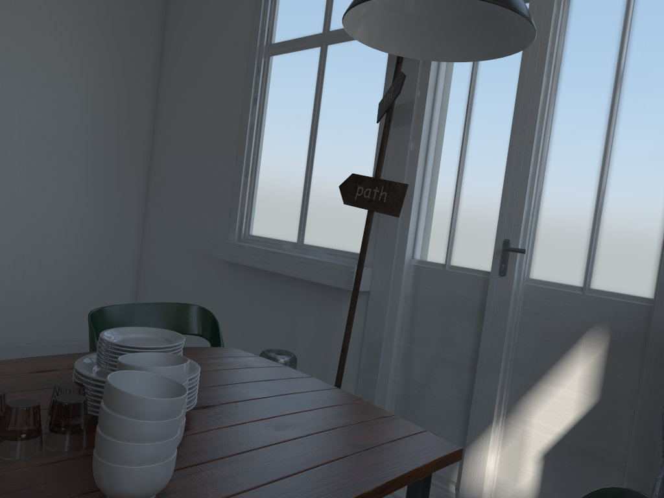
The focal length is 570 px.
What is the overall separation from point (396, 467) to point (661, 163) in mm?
1768

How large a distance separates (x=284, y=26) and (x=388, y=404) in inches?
106

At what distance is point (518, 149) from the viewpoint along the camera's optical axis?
8.74ft

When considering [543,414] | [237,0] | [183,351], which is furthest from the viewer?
[237,0]

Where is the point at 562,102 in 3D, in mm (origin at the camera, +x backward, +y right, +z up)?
(-2604, 1044, 713)

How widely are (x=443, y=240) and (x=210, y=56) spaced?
107 inches

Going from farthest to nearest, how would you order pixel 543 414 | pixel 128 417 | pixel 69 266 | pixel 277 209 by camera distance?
pixel 69 266
pixel 277 209
pixel 543 414
pixel 128 417

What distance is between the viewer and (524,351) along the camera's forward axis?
8.73 feet

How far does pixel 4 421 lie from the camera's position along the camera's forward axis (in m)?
6.25

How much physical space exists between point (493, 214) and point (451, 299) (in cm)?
48

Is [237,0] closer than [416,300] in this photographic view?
No

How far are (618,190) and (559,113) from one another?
1.50 feet

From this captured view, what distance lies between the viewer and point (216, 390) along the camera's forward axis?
167cm

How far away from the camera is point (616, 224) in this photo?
7.91ft

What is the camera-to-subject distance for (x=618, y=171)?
7.93ft

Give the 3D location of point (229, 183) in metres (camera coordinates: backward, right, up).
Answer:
(-4.37, -0.78, 0.58)

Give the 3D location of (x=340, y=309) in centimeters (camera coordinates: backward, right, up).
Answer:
(-346, 5, -30)

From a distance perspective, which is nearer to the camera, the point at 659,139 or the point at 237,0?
the point at 659,139

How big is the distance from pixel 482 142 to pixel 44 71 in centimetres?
363

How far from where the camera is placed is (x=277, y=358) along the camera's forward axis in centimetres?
303

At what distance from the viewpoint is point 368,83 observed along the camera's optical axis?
3.47 metres

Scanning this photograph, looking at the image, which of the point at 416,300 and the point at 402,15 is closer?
the point at 402,15

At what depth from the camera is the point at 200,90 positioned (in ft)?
15.5
